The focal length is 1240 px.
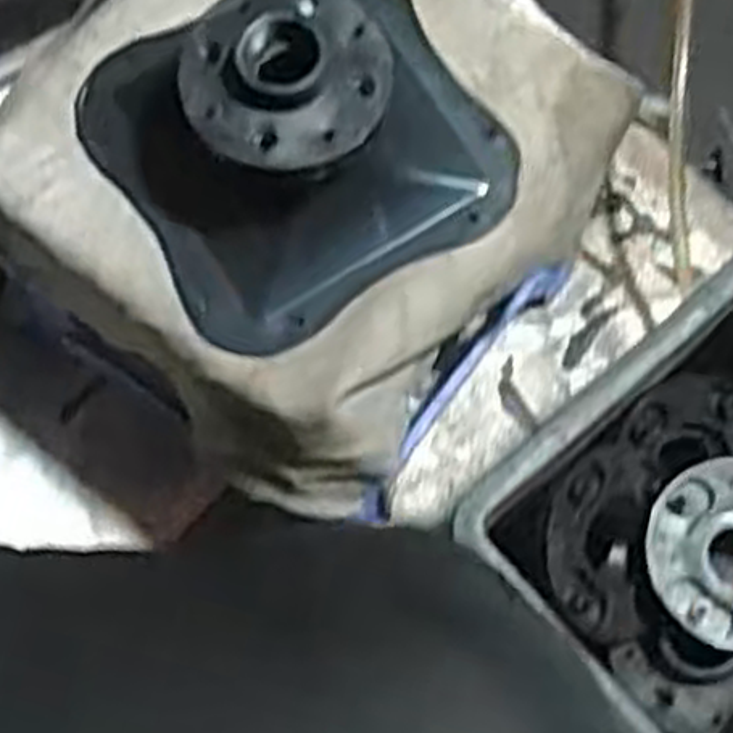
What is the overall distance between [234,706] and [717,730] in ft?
0.95

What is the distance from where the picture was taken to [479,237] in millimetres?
625

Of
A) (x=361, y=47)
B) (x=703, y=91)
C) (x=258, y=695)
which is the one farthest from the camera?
(x=703, y=91)

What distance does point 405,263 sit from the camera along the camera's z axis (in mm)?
618

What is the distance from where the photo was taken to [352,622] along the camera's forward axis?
1.407ft

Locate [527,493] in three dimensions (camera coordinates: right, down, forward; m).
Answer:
(0.079, 0.063, 0.607)

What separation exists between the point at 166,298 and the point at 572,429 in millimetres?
212

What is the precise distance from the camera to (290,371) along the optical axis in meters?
0.61

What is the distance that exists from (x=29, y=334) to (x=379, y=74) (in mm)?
405

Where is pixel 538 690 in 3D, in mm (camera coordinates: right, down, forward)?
(56, 106, 401)

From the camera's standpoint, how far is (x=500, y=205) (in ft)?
2.07

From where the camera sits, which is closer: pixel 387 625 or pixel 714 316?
pixel 387 625

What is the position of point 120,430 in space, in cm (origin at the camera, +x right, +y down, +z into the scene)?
(-17.2, 4.5, 87.5)

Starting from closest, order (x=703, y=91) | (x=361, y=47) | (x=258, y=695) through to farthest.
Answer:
(x=258, y=695), (x=361, y=47), (x=703, y=91)

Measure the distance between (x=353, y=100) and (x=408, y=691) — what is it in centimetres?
28.6

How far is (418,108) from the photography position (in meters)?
0.64

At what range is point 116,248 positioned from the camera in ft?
2.07

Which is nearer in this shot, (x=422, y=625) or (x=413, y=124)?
(x=422, y=625)

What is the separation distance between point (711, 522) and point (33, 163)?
0.39 metres

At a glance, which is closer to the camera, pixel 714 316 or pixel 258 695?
pixel 258 695

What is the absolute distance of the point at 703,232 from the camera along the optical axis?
88.4 centimetres

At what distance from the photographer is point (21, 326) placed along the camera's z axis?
33.81 inches

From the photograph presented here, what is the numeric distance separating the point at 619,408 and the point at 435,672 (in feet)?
0.80
